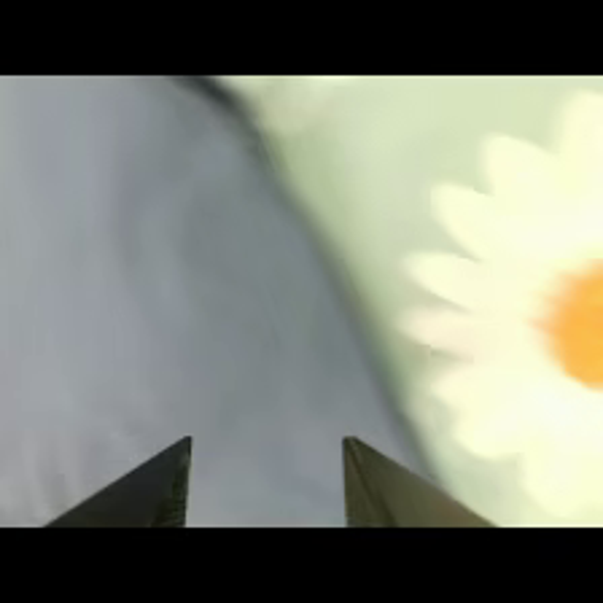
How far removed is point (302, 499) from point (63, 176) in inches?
7.50

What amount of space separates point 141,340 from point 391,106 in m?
0.172

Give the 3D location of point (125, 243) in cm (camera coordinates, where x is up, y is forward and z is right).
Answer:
(4.3, 28.7, -6.4)

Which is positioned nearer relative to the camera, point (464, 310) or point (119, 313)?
point (464, 310)

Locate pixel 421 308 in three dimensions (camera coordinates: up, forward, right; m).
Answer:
(0.009, 0.201, 0.052)

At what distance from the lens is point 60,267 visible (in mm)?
328

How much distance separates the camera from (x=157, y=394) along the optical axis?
1.039 feet

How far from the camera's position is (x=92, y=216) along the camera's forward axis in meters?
0.295

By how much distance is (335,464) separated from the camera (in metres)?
0.256

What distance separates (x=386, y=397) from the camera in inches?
8.86

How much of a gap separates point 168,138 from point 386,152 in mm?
98

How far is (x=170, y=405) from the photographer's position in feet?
1.027

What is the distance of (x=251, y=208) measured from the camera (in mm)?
231

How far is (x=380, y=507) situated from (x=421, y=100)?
0.114m

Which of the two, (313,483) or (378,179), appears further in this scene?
(313,483)

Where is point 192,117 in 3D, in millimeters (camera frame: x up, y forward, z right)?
(83, 234, -26)

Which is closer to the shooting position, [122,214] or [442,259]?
[442,259]

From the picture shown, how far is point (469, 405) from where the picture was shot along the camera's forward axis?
8.01 inches

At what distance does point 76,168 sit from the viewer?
0.951 feet

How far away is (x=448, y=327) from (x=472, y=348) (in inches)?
0.39

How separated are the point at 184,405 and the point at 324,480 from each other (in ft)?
0.271
